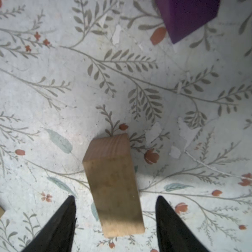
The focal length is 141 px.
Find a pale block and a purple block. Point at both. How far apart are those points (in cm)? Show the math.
Pale block: at (113, 185), depth ≈ 8.7 cm
Purple block: at (185, 15), depth ≈ 7.6 cm
Difference in the image plane ≈ 9.9 cm
Depth difference = 8.7 − 7.6 = 1.1 cm
Total distance = √(difference in the image plane² + depth difference²) = √(9.9² + 1.1²) = 10.0 cm
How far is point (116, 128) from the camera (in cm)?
10.7
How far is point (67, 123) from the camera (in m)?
0.107
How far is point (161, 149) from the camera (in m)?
0.111
